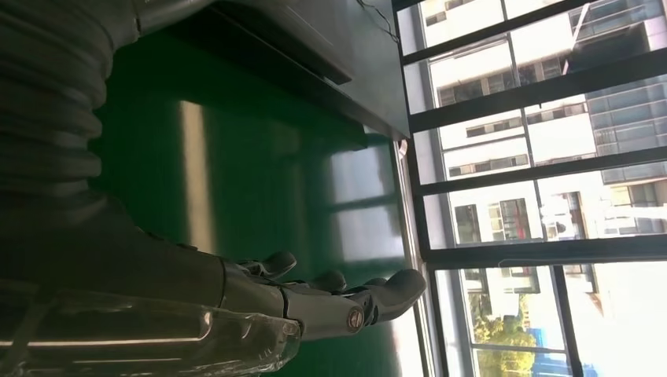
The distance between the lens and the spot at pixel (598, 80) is 198.5cm.
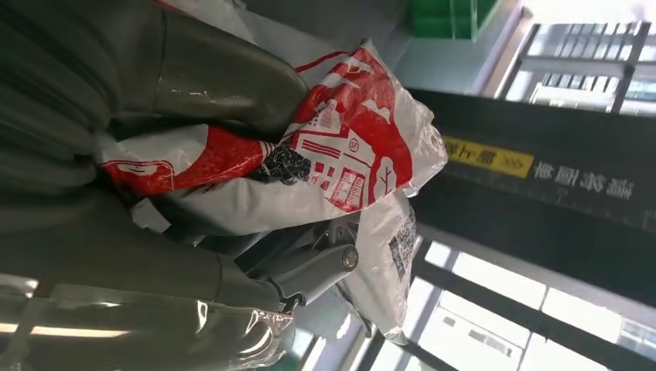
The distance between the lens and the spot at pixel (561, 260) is 23.1cm.
